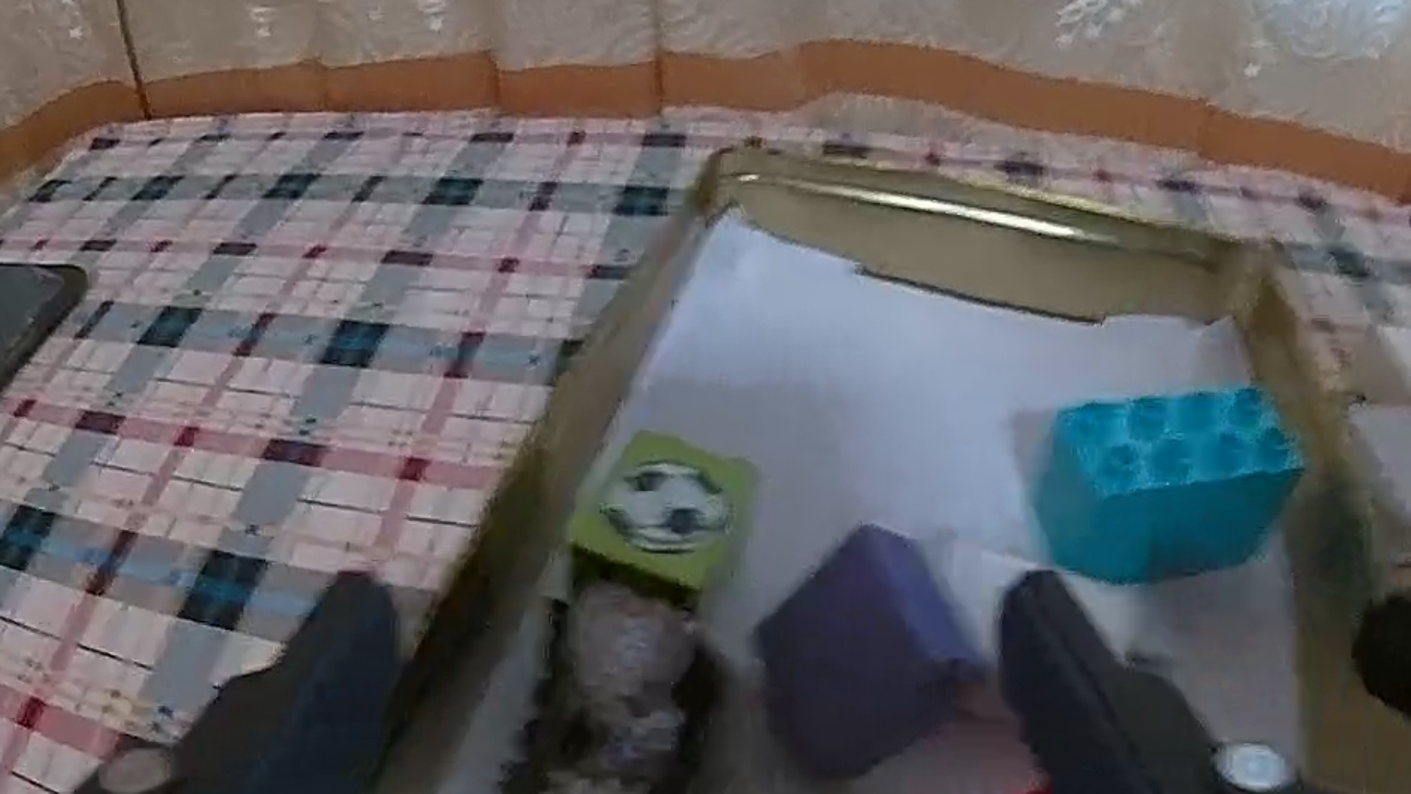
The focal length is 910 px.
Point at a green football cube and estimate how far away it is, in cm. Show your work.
Location: (664, 523)
Edges: (584, 497), (739, 546)
Span in the image = √((739 − 584)² + (546 − 497)²) = 163 px
Real span ≈ 3.6 cm
Distance = focal length × real span ÷ span in the image = 910 × 3.6 ÷ 163 = 20.1 cm
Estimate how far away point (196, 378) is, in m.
0.29
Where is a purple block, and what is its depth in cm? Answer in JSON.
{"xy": [864, 651], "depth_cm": 16.9}
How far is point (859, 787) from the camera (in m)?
0.17
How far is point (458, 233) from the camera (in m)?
0.36
